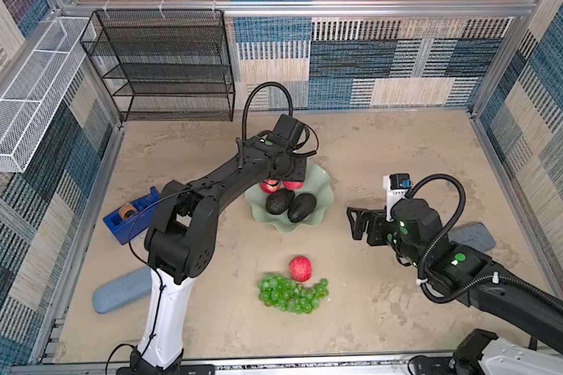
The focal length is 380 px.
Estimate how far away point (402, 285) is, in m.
0.87
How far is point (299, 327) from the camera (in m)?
0.82
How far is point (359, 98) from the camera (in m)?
1.25
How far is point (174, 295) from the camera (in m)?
0.58
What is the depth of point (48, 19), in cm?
91.6
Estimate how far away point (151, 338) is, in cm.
62.1
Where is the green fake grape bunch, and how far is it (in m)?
(280, 291), 0.827 m
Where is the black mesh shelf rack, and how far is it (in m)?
(158, 64), 1.132 m
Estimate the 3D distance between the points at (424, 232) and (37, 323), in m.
0.87
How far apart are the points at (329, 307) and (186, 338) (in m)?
0.32
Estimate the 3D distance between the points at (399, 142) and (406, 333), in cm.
55.5
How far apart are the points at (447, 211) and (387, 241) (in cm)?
37.9
